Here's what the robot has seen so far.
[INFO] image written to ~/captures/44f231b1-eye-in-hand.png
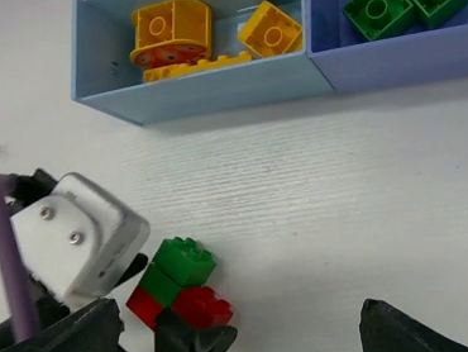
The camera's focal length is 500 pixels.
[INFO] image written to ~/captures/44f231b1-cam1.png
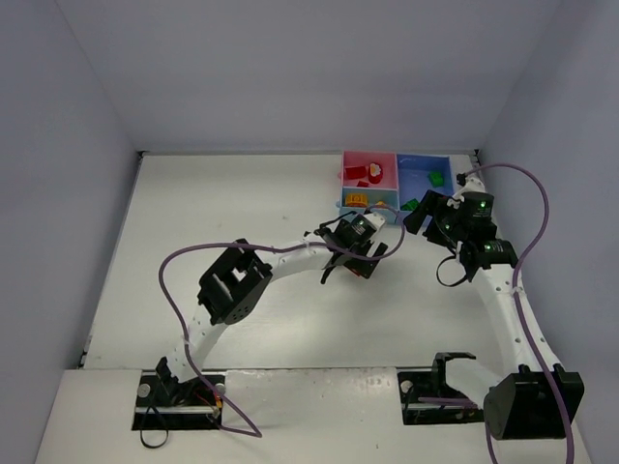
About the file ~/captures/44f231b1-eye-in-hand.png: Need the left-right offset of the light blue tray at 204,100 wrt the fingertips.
left 24 mm
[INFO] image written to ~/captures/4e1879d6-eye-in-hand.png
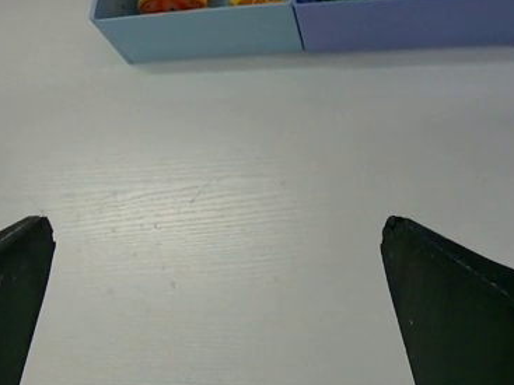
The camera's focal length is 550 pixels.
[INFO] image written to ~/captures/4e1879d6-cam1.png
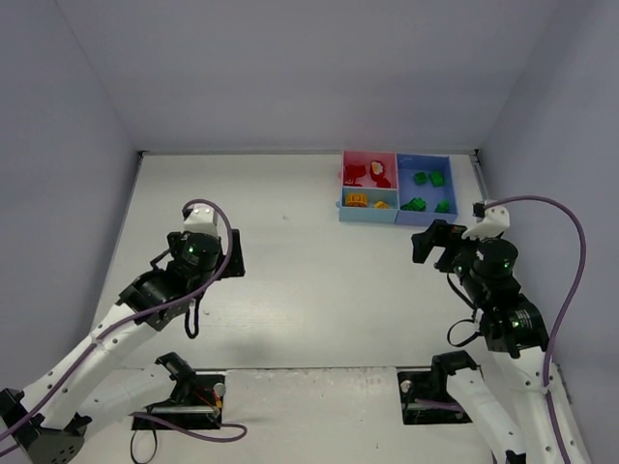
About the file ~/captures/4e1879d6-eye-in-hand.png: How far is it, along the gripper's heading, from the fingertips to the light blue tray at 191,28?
285 mm
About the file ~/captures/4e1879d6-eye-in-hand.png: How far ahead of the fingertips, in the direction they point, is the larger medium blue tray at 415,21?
255 mm
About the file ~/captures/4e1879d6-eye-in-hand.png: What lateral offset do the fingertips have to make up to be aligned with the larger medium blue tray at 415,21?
right 146 mm
